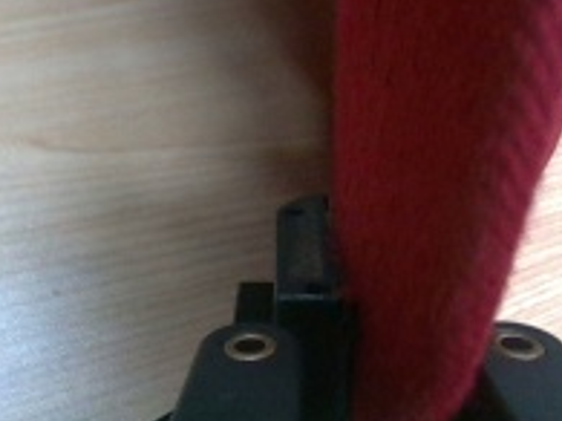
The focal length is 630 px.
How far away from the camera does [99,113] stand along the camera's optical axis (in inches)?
6.43

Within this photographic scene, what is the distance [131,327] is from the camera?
135 millimetres

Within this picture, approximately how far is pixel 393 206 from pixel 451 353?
0.02 m

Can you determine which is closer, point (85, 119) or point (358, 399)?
point (358, 399)

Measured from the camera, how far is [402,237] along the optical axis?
0.07 m

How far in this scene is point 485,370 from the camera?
0.07 meters

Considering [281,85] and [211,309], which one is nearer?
[211,309]

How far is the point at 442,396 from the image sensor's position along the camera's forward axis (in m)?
0.08

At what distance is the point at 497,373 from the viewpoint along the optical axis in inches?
2.79

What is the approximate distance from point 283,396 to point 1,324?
0.279 feet

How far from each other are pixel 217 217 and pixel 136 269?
0.081 ft

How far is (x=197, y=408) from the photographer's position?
64 millimetres

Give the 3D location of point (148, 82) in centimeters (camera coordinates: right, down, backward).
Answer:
(-3.6, -3.5, -17.3)

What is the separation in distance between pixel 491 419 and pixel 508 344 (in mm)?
13

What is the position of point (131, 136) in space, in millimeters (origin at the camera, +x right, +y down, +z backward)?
(-38, -19, -162)

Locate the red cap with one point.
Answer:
(462,125)

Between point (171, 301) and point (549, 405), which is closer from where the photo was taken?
point (549, 405)

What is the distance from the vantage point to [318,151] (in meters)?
0.18
